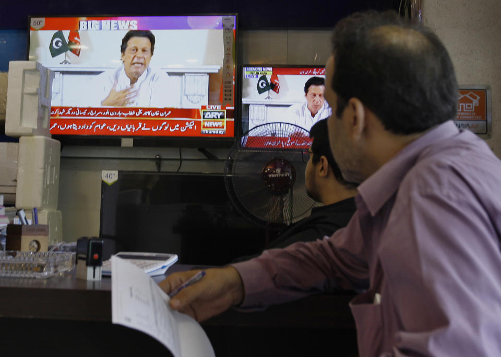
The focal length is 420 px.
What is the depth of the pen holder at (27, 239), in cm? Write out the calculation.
Edges: (6, 237), (48, 238)
Physical size parallel to the image plane ≈ 12.4 cm
Size in the image = √((48 − 6)² + (238 − 237)²) = 42 px
Distance from the camera = focal length × physical size / size in the image = 420 × 12.4 / 42 = 124.0 cm
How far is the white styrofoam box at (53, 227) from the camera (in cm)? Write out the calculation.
Edges: (50, 209), (50, 245)
Physical size parallel to the image plane ≈ 22.0 cm
Size in the image = 245 − 209 = 36 px
Distance from the camera = focal length × physical size / size in the image = 420 × 22.0 / 36 = 256.7 cm
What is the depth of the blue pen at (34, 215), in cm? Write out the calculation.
Edges: (34, 207), (35, 224)
Physical size parallel to the image plane ≈ 6.1 cm
Size in the image = √((35 − 34)² + (224 − 207)²) = 17 px
Distance from the camera = focal length × physical size / size in the image = 420 × 6.1 / 17 = 150.7 cm
